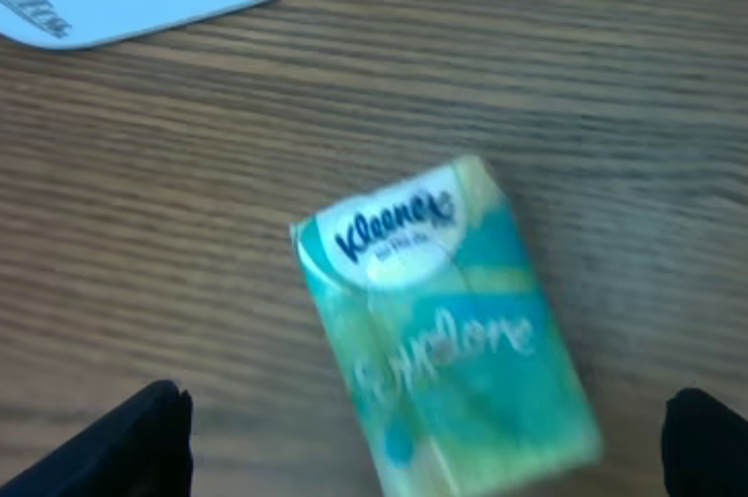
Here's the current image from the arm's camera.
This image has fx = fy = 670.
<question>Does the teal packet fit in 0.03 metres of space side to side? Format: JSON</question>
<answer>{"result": false}</answer>
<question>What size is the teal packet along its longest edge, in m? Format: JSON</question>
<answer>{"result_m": 0.073}</answer>
